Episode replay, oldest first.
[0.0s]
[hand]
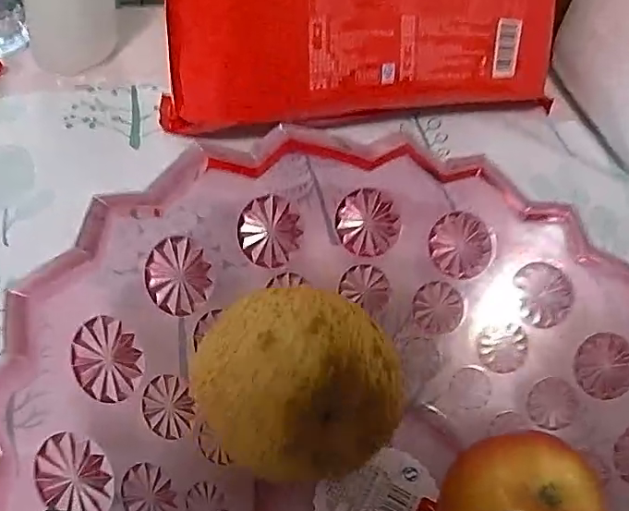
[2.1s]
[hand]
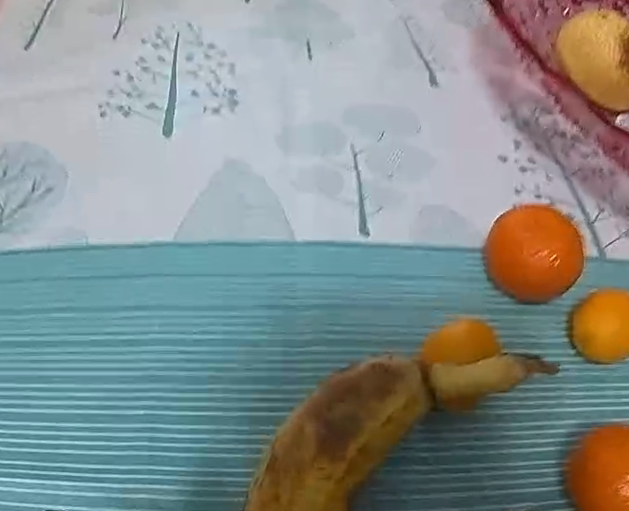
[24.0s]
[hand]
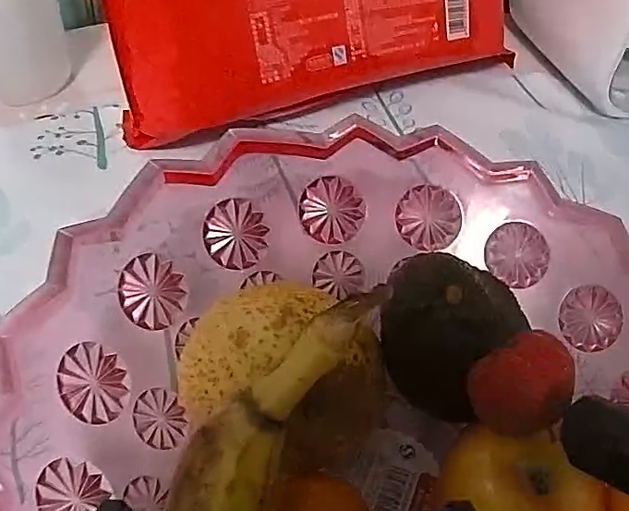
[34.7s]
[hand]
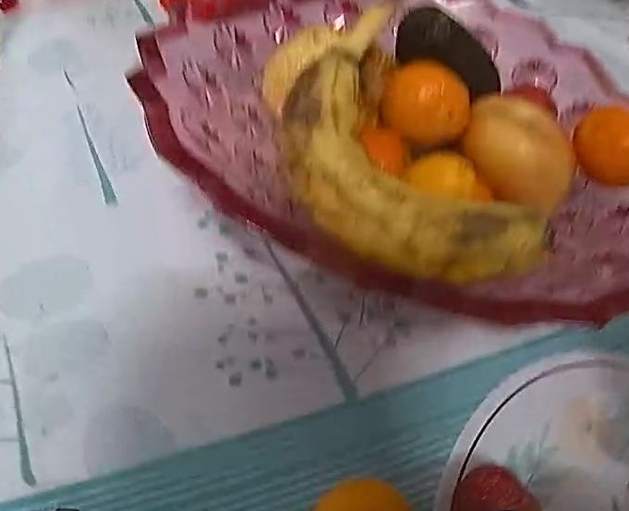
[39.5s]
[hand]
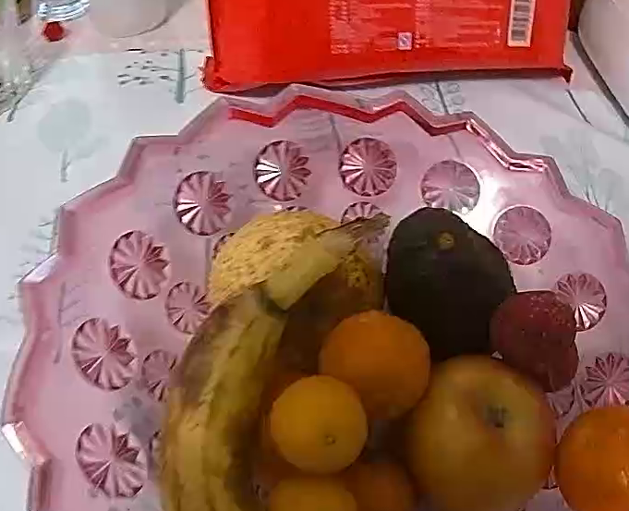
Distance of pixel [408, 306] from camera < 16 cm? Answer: no
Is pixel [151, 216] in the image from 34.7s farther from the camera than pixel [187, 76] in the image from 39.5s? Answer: no
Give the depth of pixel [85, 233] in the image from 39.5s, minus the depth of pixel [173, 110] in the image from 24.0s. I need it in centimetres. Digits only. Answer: -8.5
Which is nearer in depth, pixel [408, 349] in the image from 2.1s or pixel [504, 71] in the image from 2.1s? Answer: pixel [408, 349] in the image from 2.1s
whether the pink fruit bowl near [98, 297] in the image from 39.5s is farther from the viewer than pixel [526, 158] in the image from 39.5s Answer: no
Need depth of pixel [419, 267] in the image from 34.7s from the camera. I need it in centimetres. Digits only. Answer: 18.6
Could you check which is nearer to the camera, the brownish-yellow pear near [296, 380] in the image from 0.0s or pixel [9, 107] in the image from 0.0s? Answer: brownish-yellow pear near [296, 380] in the image from 0.0s
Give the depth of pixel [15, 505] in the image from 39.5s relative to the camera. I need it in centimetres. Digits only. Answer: 20.2
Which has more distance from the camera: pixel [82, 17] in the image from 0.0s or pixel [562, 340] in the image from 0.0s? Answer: pixel [82, 17] in the image from 0.0s
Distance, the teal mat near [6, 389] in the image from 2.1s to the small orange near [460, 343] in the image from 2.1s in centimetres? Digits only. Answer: 18.1
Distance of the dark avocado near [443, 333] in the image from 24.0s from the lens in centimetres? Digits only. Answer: 17.3
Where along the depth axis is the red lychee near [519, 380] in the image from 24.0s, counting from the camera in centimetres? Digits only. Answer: 15.9
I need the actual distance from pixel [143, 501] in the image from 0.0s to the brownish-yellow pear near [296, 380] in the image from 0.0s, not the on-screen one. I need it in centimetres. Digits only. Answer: 6.6
